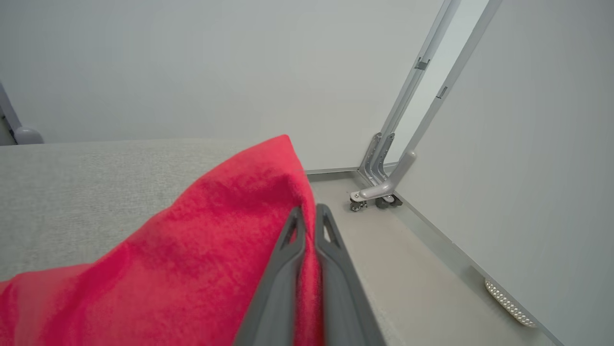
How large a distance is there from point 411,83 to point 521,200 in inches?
18.35

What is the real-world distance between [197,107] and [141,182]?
382 mm

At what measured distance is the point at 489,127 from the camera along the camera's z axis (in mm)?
556

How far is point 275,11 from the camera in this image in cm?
50.4

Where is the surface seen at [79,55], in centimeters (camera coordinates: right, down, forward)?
(-41.6, -24.8, 41.3)

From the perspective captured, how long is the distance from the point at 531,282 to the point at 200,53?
0.926 m

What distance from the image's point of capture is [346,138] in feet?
2.759

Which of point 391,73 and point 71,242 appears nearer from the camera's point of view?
point 71,242

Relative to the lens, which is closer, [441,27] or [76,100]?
[76,100]

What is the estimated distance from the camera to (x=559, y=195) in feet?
1.565

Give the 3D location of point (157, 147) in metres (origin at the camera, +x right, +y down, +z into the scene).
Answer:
(-0.196, -0.058, 0.308)

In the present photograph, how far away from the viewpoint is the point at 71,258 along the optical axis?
168 millimetres

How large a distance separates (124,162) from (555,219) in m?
0.787

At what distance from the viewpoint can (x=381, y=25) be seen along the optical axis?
0.615 m

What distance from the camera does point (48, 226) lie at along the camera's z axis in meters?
0.182

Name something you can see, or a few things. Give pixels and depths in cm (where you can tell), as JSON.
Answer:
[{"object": "wall", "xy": [192, 62], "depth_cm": 50.1}, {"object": "pale floor", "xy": [407, 268]}]

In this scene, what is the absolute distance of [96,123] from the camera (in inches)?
19.48

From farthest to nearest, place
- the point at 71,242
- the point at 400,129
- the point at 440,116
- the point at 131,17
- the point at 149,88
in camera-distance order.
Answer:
the point at 400,129 > the point at 440,116 > the point at 149,88 > the point at 131,17 > the point at 71,242
